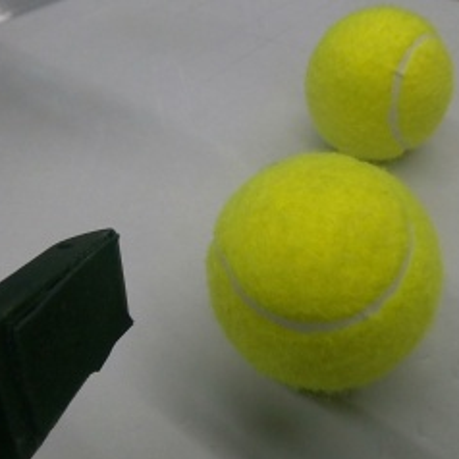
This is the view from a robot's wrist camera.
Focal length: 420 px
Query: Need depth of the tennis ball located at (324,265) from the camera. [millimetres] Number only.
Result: 91
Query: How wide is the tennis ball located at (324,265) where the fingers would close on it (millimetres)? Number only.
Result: 58
